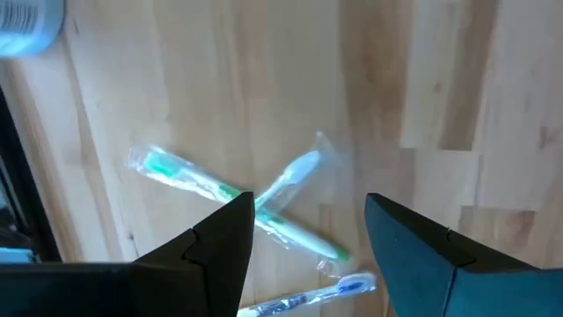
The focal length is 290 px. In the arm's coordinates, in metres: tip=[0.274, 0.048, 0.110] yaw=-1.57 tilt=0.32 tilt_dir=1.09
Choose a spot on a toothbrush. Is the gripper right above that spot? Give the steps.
Toothbrush: pixel (356, 284)
Where the gripper would land: (338, 159)
Error right in the picture ≈ 0.018 m
Error up in the picture ≈ -0.107 m
Picture right, in the arm's axes = (cos(yaw), sin(yaw)) = (cos(-1.57), sin(-1.57)) = (0.001, -1.000)
Picture up, in the arm's axes = (-sin(yaw), cos(yaw)) = (1.000, 0.001)
Move = error right * picture right + error up * picture up = 0.018 * (0.001, -1.000) + (-0.107) * (1.000, 0.001) = (-0.107, -0.018) m
New position = tip + move = (0.274, 0.048) + (-0.107, -0.018) = (0.167, 0.030) m
Length of the move = sqrt((-0.107)^2 + (-0.018)^2) = 0.109 m
Lined up (within 0.02 m)? 0.109 >= 0.02, so no
